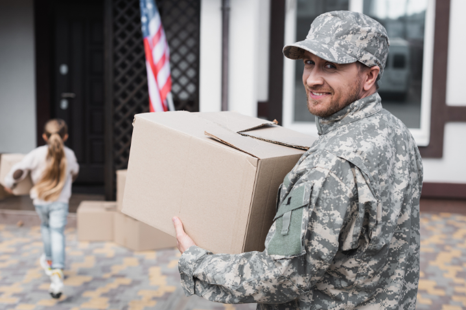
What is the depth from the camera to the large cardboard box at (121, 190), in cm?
455.5
